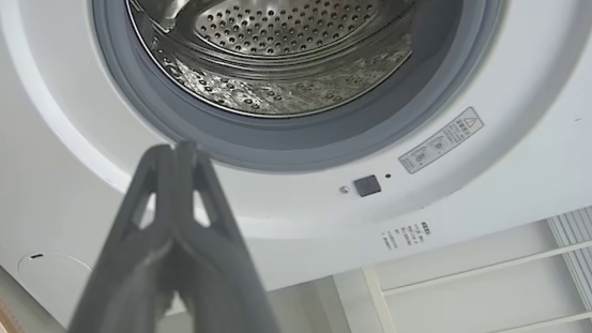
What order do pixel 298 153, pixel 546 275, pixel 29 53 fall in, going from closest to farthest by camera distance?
pixel 29 53
pixel 298 153
pixel 546 275

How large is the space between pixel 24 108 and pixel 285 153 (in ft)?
0.870

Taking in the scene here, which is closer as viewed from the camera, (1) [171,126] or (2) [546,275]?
(1) [171,126]

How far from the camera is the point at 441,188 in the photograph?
0.557 metres

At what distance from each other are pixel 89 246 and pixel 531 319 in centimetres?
143.8

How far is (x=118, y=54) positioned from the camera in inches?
18.37

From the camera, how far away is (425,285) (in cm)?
179.9

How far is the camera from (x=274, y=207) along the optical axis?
1.883 ft

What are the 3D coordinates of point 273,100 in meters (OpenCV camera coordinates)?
(-0.023, -0.068, 0.543)

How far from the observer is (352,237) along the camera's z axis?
0.584 meters

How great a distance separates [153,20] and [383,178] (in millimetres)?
275

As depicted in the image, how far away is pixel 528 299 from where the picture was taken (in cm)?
168.8

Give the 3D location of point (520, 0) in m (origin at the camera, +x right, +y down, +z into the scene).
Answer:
(0.176, -0.132, 0.450)

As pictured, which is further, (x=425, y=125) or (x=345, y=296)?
(x=345, y=296)

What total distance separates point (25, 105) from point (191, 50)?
0.172 meters

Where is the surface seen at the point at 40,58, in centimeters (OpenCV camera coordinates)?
(-23.9, -10.1, 45.8)

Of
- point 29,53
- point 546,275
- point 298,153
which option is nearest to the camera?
point 29,53

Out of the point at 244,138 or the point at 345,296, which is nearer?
the point at 244,138

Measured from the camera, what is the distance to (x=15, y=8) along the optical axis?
423 millimetres

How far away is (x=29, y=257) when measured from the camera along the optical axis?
60.5cm

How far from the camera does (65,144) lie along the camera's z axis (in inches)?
19.63

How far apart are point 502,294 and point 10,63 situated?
160.8 centimetres

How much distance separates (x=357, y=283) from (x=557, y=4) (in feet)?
5.047
